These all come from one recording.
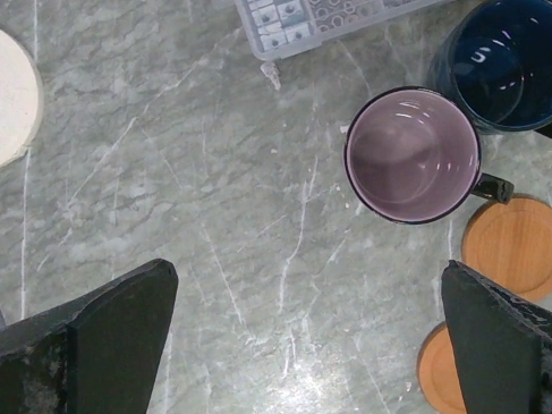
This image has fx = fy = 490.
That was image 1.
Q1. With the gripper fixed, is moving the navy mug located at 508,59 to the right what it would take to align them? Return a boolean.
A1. False

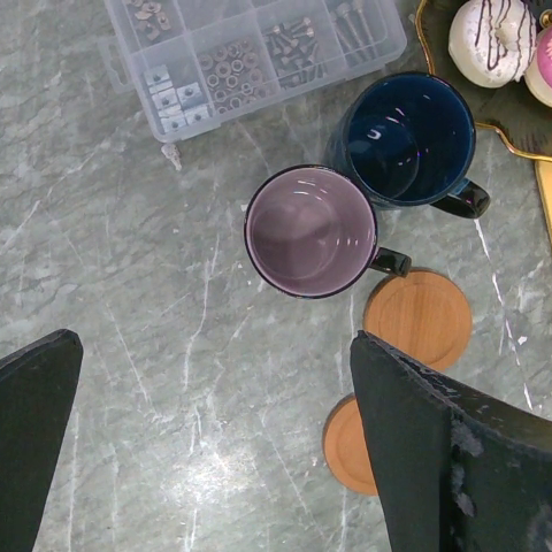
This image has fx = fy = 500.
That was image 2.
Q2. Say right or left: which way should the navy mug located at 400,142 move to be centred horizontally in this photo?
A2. Left

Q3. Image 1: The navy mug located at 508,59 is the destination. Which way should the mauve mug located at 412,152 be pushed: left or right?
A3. Right

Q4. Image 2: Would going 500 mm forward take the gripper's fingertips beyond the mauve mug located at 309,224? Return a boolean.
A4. True

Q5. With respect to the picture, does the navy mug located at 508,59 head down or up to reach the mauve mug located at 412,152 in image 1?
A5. Down

